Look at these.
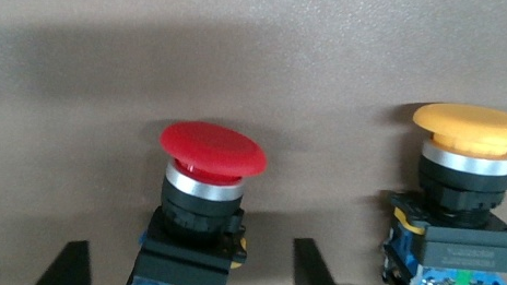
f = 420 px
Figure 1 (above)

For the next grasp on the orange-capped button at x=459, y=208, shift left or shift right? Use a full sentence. To center on the orange-capped button at x=459, y=208, the arm must translate right.
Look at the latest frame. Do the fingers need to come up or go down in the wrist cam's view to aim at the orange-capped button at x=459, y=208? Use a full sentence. To point straight at the orange-capped button at x=459, y=208, the robot's hand shifts in its camera picture up.
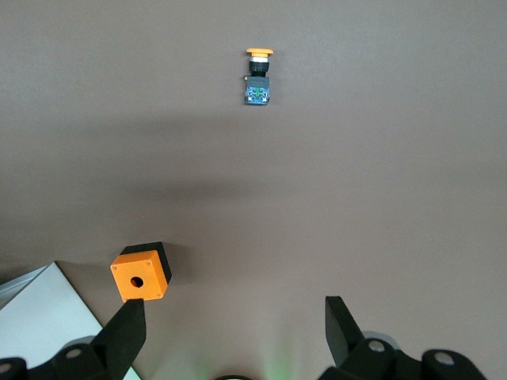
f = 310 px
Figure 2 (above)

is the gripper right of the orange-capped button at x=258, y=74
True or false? False.
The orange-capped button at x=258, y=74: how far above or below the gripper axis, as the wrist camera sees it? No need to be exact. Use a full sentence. The up/down move of the end effector in its own frame that lines it up with the orange-capped button at x=258, y=74 is 19 cm up.
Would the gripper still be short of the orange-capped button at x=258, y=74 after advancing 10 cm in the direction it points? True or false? True.
